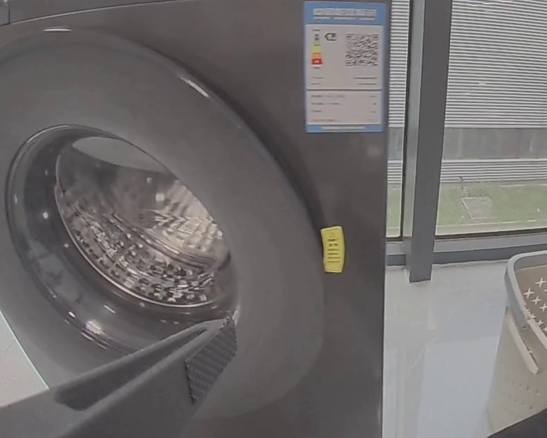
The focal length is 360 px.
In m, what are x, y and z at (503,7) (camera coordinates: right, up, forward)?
(0.566, 0.542, 0.682)

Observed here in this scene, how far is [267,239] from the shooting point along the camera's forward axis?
12.58 inches

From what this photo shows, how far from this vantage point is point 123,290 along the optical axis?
550 mm

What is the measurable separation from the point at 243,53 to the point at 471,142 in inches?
33.21

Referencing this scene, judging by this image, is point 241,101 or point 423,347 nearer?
point 241,101

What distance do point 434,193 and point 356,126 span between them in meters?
0.632

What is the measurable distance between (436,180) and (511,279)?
424 mm

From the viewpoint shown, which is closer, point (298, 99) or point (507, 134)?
point (298, 99)

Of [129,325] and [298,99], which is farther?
[129,325]

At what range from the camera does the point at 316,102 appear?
28.6cm

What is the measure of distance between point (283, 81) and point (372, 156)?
9.9 cm

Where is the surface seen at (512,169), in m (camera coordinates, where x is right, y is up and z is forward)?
(0.698, 0.128, 0.900)

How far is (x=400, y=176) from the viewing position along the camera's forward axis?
945 mm

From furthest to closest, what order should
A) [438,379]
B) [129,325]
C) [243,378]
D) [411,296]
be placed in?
1. [411,296]
2. [438,379]
3. [129,325]
4. [243,378]

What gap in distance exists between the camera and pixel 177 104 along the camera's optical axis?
284 millimetres

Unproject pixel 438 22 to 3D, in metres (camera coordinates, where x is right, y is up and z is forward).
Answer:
(0.333, 0.417, 0.629)

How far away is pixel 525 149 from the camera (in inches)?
33.90

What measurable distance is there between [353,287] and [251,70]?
0.774 feet

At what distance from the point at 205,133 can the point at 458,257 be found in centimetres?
95.0

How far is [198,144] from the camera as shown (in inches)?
11.66

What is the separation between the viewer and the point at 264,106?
29.7 centimetres

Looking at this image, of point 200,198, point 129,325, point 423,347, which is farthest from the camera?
point 423,347

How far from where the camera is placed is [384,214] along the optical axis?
0.328 metres
